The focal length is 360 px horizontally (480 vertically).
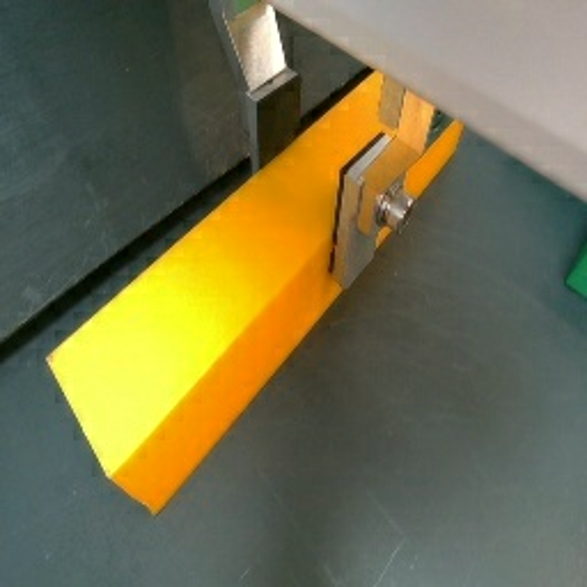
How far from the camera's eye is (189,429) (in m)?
0.108

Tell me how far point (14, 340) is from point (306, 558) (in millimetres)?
136

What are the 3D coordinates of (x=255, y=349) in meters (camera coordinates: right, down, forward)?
(-0.010, 0.013, 0.118)

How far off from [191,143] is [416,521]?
0.503ft

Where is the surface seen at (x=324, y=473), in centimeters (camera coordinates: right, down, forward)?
(1.3, 4.6, 12.3)

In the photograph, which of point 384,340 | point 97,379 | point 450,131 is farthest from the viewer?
point 450,131

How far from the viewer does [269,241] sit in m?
0.122

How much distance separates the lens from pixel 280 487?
0.122 metres

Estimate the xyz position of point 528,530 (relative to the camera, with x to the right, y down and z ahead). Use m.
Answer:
(0.077, 0.056, 0.114)

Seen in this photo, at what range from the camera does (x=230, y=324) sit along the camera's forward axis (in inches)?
4.24

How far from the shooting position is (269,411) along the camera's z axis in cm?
13.4

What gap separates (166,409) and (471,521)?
99 mm

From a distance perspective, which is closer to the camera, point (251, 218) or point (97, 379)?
point (97, 379)

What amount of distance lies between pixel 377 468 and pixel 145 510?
7.9cm

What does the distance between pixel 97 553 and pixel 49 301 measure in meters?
0.079

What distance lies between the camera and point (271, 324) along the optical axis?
11.9cm

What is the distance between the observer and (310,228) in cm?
12.5

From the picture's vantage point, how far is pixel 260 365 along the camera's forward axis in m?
0.127

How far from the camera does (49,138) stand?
145 mm

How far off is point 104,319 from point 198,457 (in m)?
0.046

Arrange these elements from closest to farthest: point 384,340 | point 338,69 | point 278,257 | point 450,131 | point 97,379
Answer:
point 97,379 → point 278,257 → point 384,340 → point 450,131 → point 338,69

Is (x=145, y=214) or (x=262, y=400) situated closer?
(x=262, y=400)
